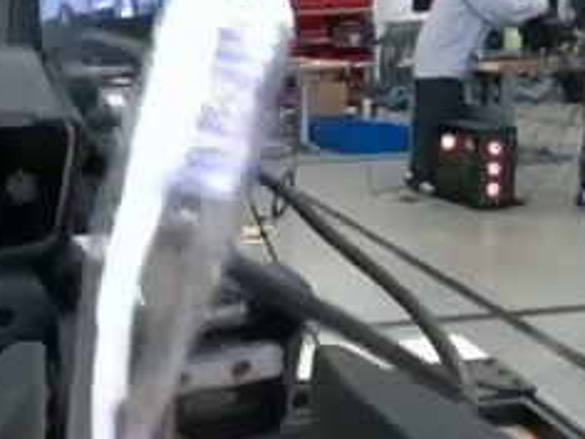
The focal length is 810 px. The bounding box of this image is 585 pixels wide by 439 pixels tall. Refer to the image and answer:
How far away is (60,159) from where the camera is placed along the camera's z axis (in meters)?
0.197

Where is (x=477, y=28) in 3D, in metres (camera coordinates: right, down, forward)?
(0.997, -1.072, 4.924)

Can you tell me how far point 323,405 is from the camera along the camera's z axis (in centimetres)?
10.2

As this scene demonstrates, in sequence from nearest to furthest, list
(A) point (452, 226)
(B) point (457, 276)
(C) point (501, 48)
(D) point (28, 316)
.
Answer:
(D) point (28, 316) → (B) point (457, 276) → (A) point (452, 226) → (C) point (501, 48)

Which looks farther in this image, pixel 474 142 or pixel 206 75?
pixel 474 142

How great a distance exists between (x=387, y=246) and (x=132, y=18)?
133.72 inches

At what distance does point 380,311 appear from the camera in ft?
11.100

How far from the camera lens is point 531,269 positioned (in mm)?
4007

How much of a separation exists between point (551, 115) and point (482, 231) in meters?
1.316

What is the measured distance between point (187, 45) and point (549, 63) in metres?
5.180

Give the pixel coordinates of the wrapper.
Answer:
[179,236]

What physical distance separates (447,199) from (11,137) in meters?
5.176

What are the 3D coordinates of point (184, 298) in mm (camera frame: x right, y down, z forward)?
(-17, 12, 124)

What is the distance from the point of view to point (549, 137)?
558.7cm

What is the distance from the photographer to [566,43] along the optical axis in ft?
16.344

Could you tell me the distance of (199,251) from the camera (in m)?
0.123

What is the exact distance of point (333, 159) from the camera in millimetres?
6114

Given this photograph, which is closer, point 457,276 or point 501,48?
point 457,276
